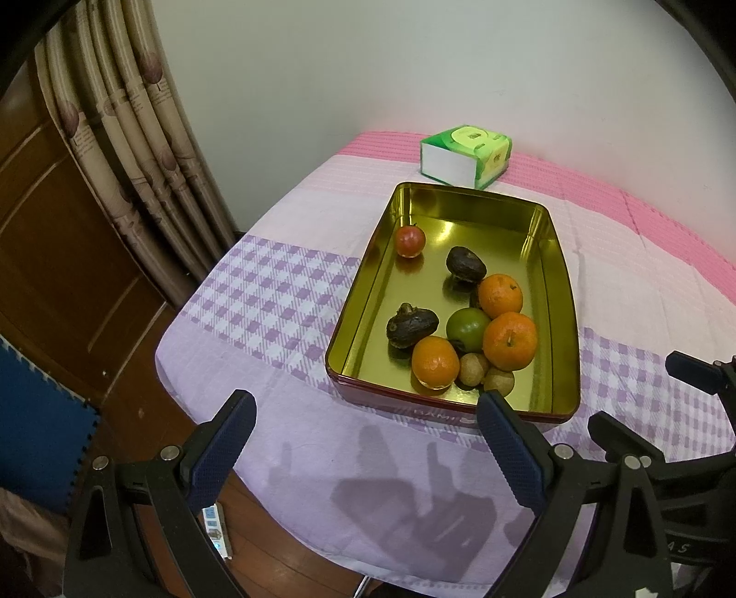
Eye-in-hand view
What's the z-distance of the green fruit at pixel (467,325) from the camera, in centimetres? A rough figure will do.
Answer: 20 centimetres.
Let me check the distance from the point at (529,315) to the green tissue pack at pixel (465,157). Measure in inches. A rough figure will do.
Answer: 9 inches.
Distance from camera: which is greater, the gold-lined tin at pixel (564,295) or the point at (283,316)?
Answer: The point at (283,316).
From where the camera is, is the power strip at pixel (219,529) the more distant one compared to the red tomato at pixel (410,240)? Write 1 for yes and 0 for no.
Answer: 1
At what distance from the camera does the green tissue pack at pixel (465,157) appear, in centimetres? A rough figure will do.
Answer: 32 centimetres.
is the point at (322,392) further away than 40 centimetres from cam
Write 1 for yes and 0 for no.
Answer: 0
